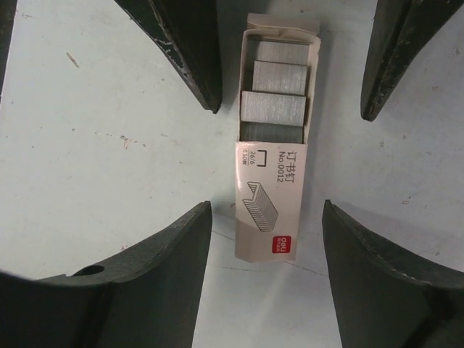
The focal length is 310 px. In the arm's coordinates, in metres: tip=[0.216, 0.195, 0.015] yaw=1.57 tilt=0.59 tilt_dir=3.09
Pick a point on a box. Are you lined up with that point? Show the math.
Box: pixel (270, 162)
Going straight down, the gripper lands at: (266, 209)
Gap right in the image ≈ 0.001 m
Gap up in the image ≈ 0.026 m
Image right, in the arm's axes = (cos(yaw), sin(yaw)) = (cos(1.57), sin(1.57)) = (0.001, 1.000)
Image up, in the arm's axes = (-sin(yaw), cos(yaw)) = (-1.000, 0.001)
Move = gap right × image right + gap up × image up = 0.001 × (0.001, 1.000) + 0.026 × (-1.000, 0.001) = (-0.026, 0.001) m
New position = tip + move = (0.216, 0.195) + (-0.026, 0.001) = (0.190, 0.196) m
Length of the move = √((-0.026)² + 0.001²) = 0.026 m
Lined up (within 0.02 m)? 0.026 ≥ 0.02, so no
